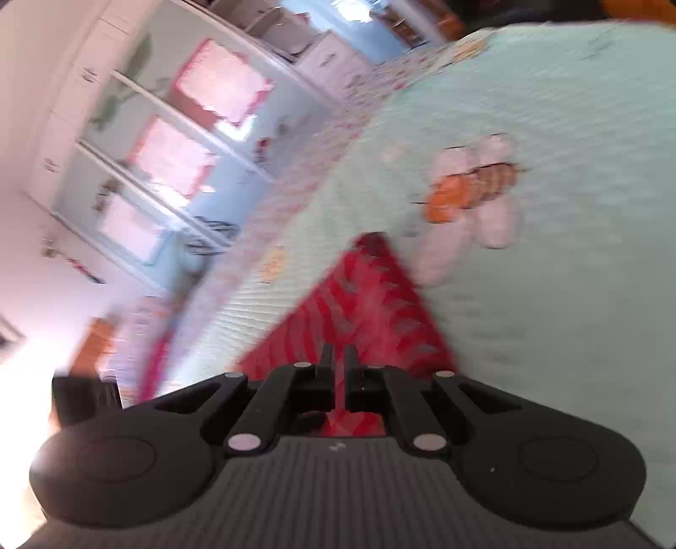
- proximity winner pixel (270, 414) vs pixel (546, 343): Pixel (270, 414).
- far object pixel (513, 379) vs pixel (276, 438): Pixel (513, 379).
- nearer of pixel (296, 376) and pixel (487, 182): Pixel (296, 376).
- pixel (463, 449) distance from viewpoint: 2.1 inches.
